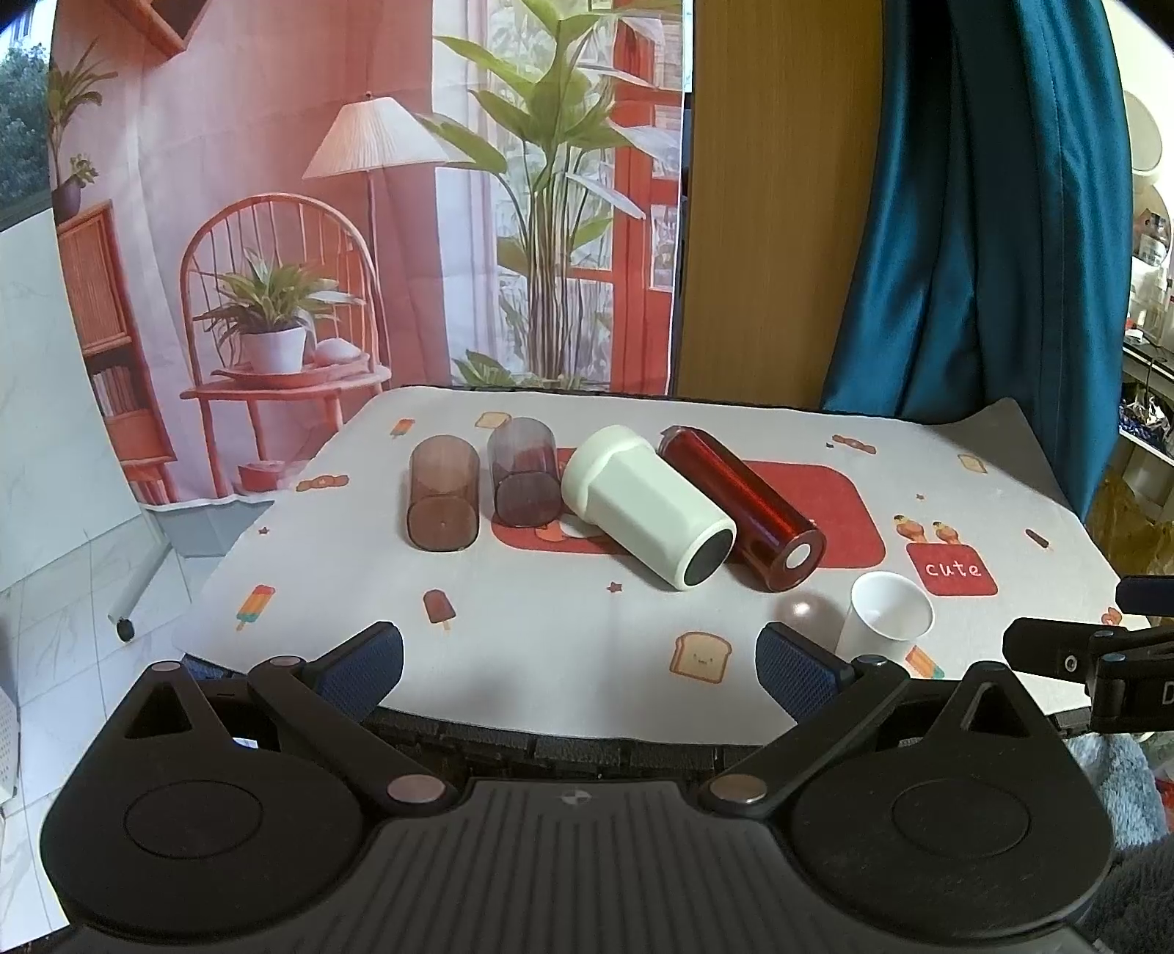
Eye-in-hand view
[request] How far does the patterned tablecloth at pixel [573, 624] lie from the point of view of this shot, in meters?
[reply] 0.407 m
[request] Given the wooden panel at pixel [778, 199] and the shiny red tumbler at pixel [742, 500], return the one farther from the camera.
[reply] the wooden panel
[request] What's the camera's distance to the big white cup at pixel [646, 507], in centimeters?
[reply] 42.1 cm
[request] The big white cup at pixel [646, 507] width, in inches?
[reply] 2.9 in
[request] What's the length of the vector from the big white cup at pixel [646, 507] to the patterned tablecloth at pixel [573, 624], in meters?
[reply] 0.106 m
